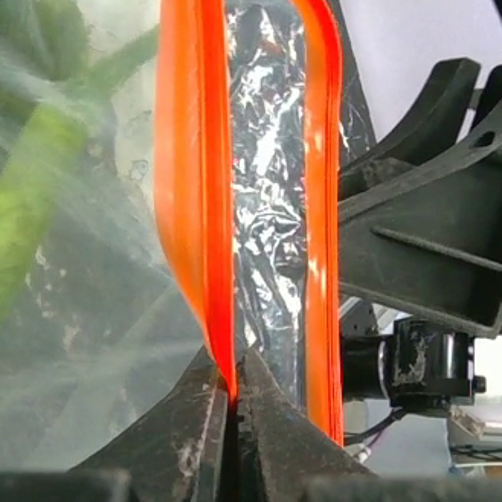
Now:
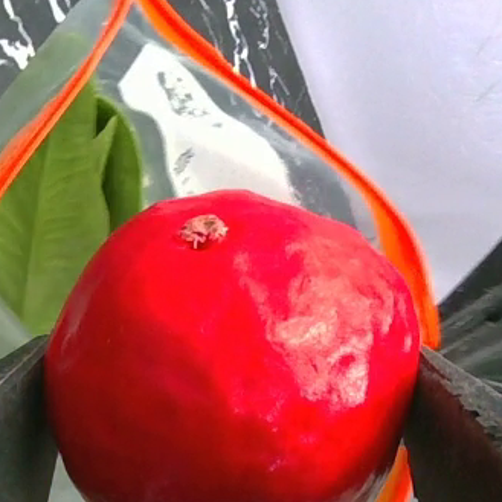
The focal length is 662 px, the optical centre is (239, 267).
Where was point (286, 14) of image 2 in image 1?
[343, 1]
